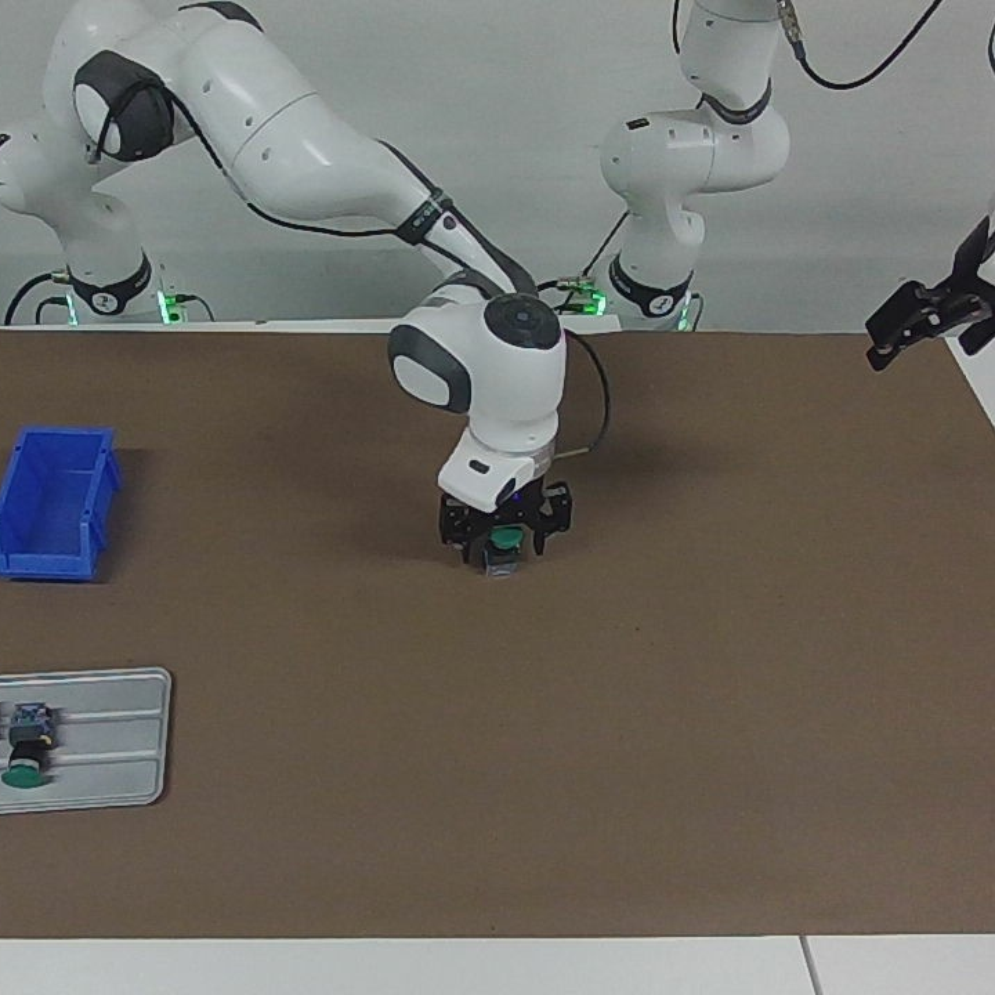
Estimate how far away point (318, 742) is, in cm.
88.5
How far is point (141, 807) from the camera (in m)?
0.843
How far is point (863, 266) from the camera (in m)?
1.967
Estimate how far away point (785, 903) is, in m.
0.802
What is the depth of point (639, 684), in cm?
93.3
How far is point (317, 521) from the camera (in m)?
1.048
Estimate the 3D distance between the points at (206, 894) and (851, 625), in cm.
76.2
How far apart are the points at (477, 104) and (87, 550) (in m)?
1.162
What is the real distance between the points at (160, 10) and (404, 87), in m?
0.448
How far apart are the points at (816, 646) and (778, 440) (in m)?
0.302
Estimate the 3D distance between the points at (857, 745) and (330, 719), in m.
0.556
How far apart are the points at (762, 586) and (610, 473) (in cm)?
22.7
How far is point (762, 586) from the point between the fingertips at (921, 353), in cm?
32.4
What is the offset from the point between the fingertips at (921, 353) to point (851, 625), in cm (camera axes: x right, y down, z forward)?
4.3, 28.0, 19.1
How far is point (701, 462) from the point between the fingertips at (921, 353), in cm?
34.2
